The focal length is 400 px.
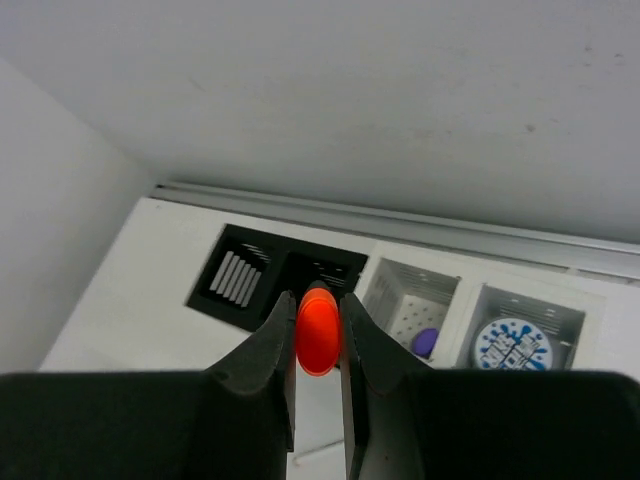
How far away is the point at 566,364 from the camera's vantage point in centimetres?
29.7

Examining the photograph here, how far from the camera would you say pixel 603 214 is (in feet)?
1.388

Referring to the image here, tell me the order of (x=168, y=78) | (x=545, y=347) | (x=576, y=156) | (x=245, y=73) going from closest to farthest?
(x=545, y=347)
(x=576, y=156)
(x=245, y=73)
(x=168, y=78)

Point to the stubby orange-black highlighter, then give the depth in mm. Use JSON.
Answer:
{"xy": [318, 335], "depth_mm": 136}

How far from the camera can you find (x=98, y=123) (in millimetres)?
742

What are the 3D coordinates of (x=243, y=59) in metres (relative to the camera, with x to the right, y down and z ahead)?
(-0.092, -0.204, 0.431)

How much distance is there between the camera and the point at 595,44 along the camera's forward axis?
10.86 inches

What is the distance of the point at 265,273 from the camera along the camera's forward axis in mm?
412

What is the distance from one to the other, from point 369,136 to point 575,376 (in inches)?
17.95

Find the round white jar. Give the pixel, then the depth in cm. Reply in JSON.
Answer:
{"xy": [513, 345], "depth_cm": 32.5}

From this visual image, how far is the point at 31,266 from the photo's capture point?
2.375ft

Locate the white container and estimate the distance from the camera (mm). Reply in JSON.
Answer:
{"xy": [470, 311], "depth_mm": 315}

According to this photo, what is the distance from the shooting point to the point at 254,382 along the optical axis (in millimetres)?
70

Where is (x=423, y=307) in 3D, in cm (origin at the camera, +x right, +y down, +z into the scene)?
(10.8, 7.0, 44.3)

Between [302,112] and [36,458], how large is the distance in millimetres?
479

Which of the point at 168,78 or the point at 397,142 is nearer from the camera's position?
the point at 397,142

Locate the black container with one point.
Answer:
(251,279)

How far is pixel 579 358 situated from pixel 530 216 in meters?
0.245

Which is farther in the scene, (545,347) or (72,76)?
(72,76)

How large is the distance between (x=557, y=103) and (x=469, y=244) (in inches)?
8.44

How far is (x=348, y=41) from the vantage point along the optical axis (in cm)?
35.6
